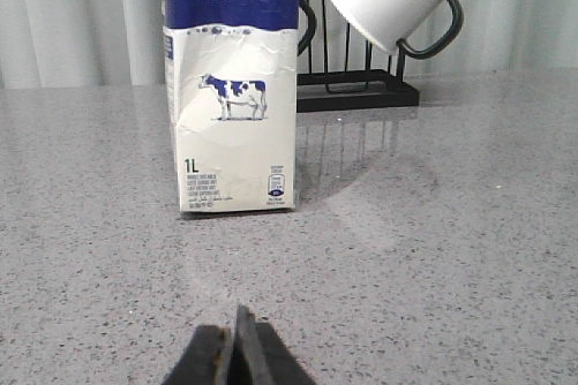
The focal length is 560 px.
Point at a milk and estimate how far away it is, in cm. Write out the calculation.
Location: (229, 28)
Endpoints: (167, 95), (295, 95)
Size in the image = 295 − 167 = 128 px
Physical size ≈ 7.4 cm
Distance from the camera = focal length × physical size / size in the image = 560 × 7.4 / 128 = 32.4 cm
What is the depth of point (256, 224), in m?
0.348
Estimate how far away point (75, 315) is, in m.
0.268
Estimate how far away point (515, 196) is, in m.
0.369
